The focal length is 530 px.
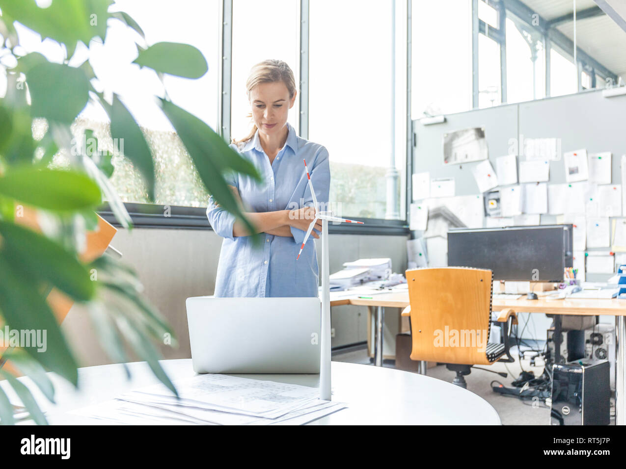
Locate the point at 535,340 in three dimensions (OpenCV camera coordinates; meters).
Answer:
(1.96, 0.93, 4.63)

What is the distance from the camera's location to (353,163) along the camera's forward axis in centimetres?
487

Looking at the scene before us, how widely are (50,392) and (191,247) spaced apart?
2.92 metres

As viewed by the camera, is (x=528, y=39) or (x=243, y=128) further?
(x=528, y=39)

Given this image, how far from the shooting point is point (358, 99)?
5006 mm

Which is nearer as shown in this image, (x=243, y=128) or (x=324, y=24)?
(x=243, y=128)

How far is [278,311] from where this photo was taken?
1025 mm

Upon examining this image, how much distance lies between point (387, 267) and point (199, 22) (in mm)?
2110

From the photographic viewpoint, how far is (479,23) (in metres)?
5.70

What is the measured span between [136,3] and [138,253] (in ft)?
4.24

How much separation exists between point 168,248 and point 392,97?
3251mm

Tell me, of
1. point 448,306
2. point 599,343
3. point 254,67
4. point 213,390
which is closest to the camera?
point 213,390

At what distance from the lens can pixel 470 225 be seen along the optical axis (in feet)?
16.0

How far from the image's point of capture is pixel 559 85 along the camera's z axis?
16.7 feet

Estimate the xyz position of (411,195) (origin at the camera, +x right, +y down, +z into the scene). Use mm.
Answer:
(998, -397, 5371)

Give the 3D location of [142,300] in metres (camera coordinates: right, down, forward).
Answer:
(-0.07, 0.03, 0.23)

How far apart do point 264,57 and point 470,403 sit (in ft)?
11.2

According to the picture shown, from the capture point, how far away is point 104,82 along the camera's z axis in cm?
21

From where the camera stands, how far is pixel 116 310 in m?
0.22

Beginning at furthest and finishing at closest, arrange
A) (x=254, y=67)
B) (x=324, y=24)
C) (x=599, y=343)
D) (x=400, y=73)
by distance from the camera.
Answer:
1. (x=400, y=73)
2. (x=324, y=24)
3. (x=599, y=343)
4. (x=254, y=67)

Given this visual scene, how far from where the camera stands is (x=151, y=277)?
2.88 meters

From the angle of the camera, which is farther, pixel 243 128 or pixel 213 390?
pixel 243 128

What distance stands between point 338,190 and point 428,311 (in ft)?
7.04
